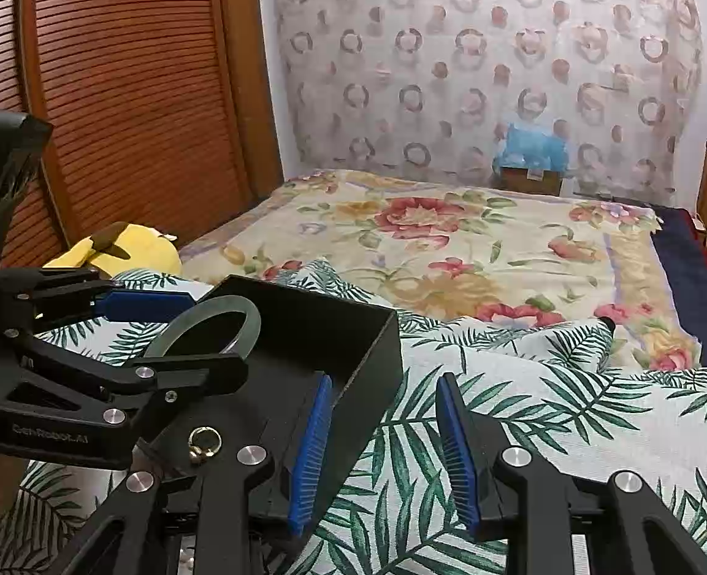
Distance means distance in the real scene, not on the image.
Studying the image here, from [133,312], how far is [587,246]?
1.014m

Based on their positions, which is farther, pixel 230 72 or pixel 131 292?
pixel 230 72

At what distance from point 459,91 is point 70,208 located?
69.93 inches

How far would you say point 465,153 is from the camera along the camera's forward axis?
1878 mm

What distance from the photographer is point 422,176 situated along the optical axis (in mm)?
2047

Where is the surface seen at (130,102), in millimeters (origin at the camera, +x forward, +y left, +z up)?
(829, 632, 512)

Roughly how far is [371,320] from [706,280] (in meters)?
0.987

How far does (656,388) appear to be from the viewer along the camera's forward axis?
17.5 cm

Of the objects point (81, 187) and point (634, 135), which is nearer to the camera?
point (81, 187)

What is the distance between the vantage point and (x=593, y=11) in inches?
45.55

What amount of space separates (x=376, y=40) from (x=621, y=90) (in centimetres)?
129.4

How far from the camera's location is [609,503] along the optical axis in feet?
0.186

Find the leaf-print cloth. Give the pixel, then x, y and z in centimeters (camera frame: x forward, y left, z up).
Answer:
(599,429), at (16.7, -13.6, -8.0)

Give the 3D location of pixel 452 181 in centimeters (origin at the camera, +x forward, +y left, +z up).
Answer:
(198.8, -54.0, 58.6)

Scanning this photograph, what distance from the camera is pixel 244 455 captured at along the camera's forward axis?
78 mm

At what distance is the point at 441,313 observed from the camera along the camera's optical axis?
0.712 meters

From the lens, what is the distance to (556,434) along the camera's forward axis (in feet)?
0.571

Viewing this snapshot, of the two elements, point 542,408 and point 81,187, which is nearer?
point 542,408
